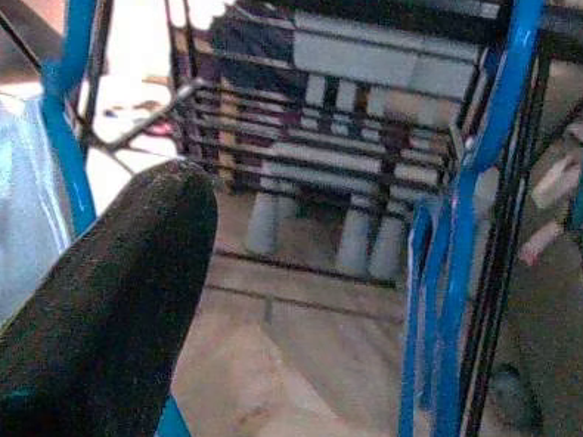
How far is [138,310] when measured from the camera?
74 mm

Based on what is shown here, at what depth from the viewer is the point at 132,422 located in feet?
0.239

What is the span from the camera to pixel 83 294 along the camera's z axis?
2.70 inches

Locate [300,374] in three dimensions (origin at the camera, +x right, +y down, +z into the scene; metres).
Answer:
(0.018, 0.294, 1.139)

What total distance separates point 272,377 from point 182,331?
3.547ft

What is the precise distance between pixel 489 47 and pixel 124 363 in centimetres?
17.8

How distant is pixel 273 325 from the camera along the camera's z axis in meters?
1.257

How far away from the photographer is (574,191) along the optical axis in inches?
38.88

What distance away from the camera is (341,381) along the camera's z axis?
1126 millimetres

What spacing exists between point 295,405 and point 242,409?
9.3 centimetres

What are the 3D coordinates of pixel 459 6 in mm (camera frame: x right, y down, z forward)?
(55, -70, 193)

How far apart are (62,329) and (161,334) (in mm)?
17

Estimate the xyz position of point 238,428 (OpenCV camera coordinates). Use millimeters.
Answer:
(-88, 354, 1024)

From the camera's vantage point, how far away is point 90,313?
6.7 centimetres

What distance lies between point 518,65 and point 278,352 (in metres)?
1.070

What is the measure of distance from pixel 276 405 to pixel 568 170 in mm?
669

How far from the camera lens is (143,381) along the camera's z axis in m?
0.075

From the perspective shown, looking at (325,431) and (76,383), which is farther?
(325,431)

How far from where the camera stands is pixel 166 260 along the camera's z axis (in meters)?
0.082
